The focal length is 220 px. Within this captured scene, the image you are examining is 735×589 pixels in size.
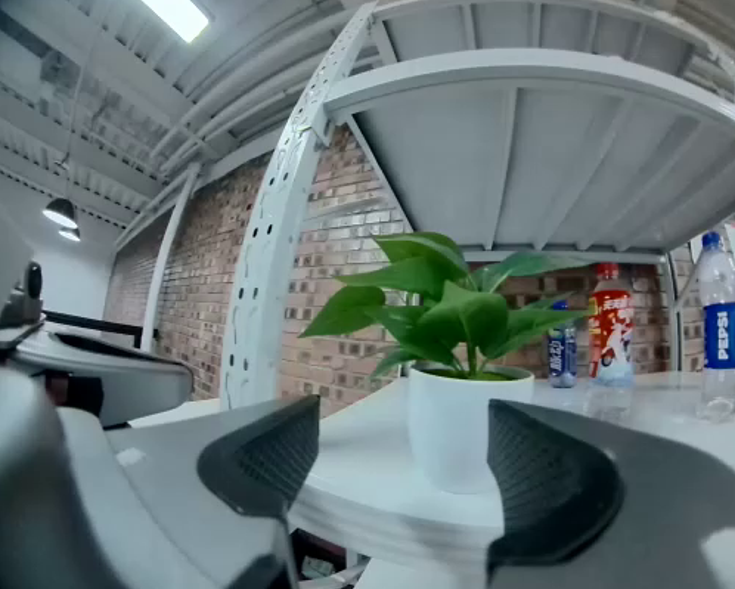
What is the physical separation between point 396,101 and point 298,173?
5.89 inches

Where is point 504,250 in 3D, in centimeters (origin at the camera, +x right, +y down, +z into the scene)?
(43.0, -14.1, 61.5)

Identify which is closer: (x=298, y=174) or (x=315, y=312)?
(x=298, y=174)

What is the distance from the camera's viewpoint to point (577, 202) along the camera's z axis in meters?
0.34

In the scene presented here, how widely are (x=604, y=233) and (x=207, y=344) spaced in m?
1.93

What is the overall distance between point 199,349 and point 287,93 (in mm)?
1811

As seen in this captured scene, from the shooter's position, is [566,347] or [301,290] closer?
[566,347]

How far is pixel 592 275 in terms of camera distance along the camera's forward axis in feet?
1.71

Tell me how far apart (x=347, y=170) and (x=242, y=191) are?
90.9 cm

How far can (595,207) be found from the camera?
12.80 inches

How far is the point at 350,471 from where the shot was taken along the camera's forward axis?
19.8 cm

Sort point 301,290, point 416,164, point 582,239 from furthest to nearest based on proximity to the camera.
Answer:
point 301,290 → point 582,239 → point 416,164

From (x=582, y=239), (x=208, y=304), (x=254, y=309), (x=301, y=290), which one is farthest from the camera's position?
(x=208, y=304)

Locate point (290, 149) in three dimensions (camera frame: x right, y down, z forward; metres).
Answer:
(-0.090, -0.158, 0.219)

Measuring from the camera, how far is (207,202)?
67.37 inches

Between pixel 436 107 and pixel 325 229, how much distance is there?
841 millimetres

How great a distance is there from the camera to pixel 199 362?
1271 millimetres

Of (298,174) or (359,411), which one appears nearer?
(298,174)

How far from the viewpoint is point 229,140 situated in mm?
1799

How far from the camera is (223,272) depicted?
1318 millimetres

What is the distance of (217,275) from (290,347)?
821 millimetres

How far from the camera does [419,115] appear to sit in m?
0.25

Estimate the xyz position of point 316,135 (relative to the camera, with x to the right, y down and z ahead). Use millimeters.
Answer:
(-63, -181, 223)
